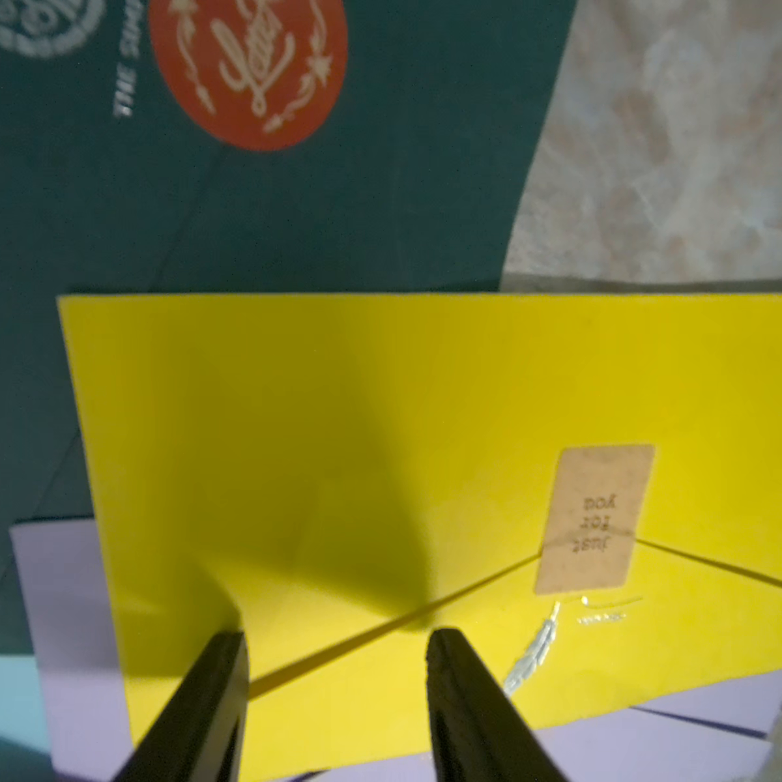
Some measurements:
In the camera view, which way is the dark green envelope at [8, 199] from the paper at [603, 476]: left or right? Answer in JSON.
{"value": "left"}

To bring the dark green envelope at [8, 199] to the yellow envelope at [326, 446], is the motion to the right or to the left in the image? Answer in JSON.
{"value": "right"}

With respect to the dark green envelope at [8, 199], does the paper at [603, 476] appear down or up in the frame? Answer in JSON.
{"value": "down"}

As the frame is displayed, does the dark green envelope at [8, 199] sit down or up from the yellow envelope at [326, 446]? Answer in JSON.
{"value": "up"}

